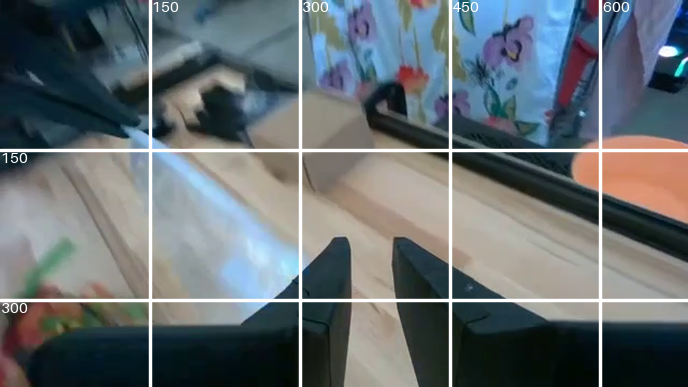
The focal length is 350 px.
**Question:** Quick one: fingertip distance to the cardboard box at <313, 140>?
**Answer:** About 295 millimeters straight-line.

